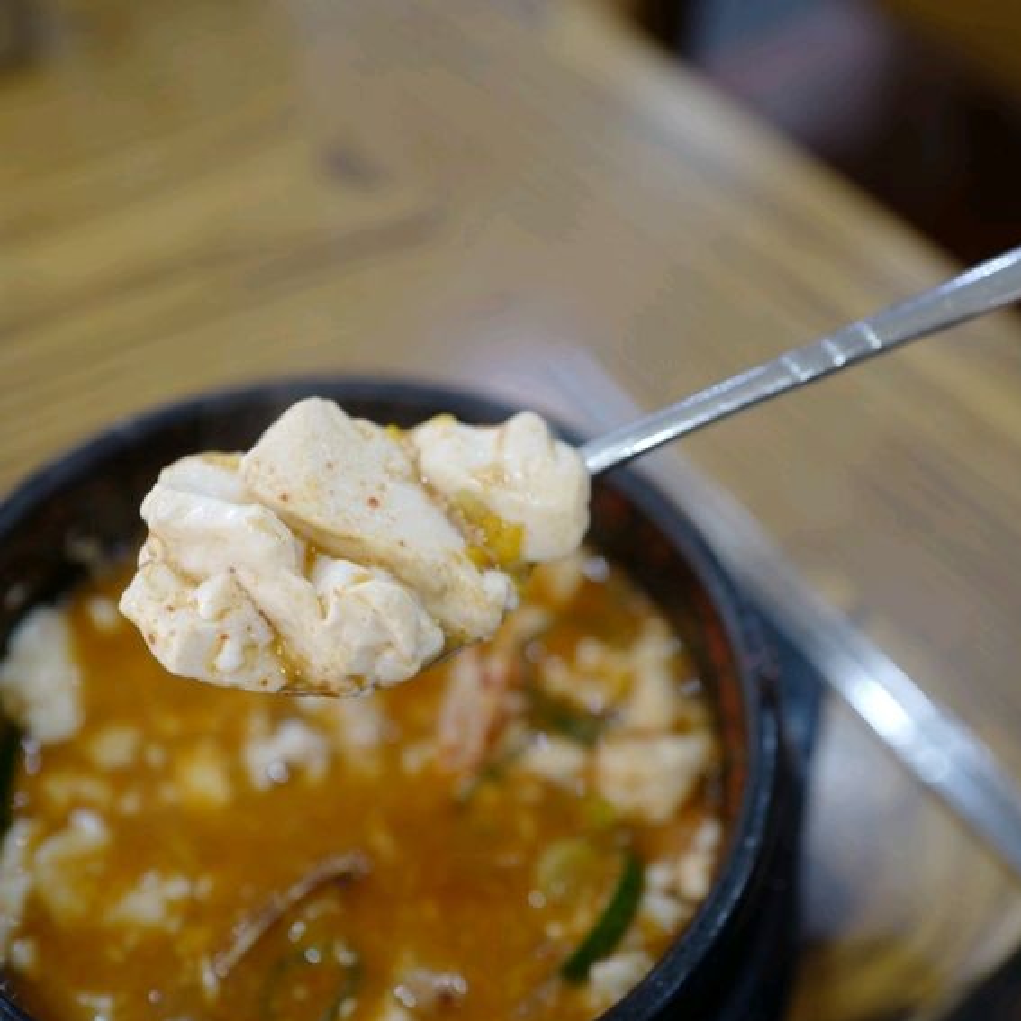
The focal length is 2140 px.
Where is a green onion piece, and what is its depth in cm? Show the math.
Position in the image: (607, 922)
Endpoints: (571, 982), (641, 867)
Apparent size = sqrt((641 - 571)^2 + (982 - 867)^2) = 135 px
Real size ≈ 2.1 cm
Distance from the camera = focal length * real size / apparent size = 2140 * 2.1 / 135 = 33.3 cm
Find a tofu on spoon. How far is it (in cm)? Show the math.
Position in the image: (348, 546)
Endpoints: (121, 607), (589, 485)
Apparent size = sqrt((589 - 121)^2 + (607 - 485)^2) = 484 px
Real size ≈ 6.7 cm
Distance from the camera = focal length * real size / apparent size = 2140 * 6.7 / 484 = 29.6 cm
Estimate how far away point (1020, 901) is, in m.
0.374
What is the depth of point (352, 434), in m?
0.302
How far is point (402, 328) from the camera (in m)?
0.459
